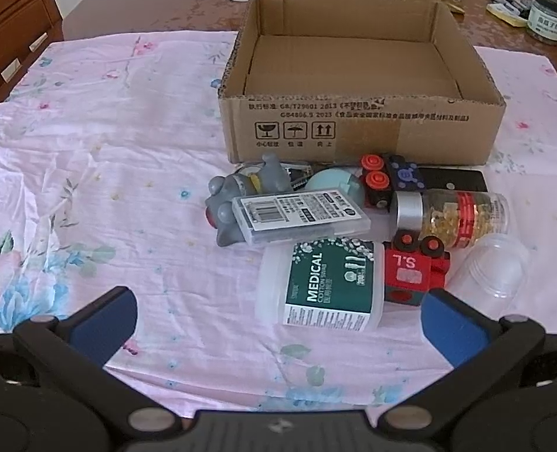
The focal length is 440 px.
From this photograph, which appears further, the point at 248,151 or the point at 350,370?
the point at 248,151

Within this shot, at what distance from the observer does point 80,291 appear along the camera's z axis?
1.036 ft

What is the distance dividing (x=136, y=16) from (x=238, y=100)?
0.420 meters

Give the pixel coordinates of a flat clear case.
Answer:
[303, 216]

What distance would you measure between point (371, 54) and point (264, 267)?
0.355 metres

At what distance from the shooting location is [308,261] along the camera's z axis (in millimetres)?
288

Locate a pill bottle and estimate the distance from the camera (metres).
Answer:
(455, 216), 0.311 metres

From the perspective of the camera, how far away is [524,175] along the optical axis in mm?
390

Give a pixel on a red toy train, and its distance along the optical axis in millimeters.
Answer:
(417, 269), 298 millimeters

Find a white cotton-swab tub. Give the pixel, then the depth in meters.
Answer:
[326,287], 0.275 meters

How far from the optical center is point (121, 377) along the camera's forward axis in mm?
274

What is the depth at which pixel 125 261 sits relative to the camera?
0.337 m

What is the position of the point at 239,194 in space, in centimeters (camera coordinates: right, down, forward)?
(-2.9, -2.4, 32.8)

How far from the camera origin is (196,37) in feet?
1.824

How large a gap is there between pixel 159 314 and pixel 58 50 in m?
0.481

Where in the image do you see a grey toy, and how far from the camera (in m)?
[238, 199], 0.319 m

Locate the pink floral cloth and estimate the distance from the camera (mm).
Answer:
[80, 175], 393 mm

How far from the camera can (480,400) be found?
0.220 ft

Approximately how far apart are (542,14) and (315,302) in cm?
62.2

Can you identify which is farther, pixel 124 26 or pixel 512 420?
pixel 124 26

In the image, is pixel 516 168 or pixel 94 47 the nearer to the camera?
pixel 516 168

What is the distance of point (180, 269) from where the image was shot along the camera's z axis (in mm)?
333

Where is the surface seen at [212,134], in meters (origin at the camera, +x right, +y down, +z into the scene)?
(-0.067, -0.092, 0.430)
